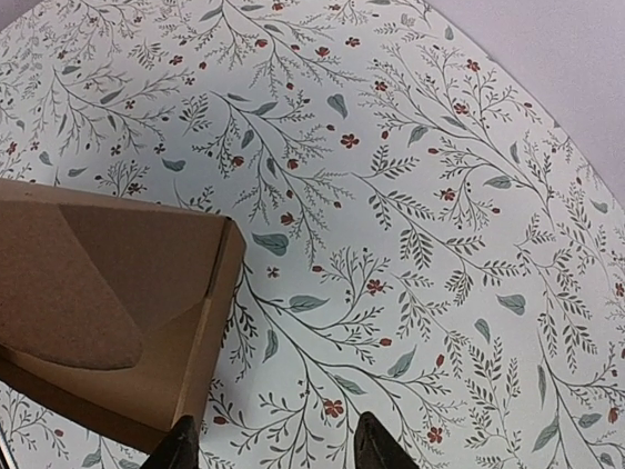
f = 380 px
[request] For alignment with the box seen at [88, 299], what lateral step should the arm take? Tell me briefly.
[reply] For the box seen at [88, 299]: 0.043 m to the left.
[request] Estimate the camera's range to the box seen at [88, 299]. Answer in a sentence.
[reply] The camera is 0.078 m from the box seen at [88, 299].
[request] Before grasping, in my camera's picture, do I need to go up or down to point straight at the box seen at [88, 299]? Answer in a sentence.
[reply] That's a move up.
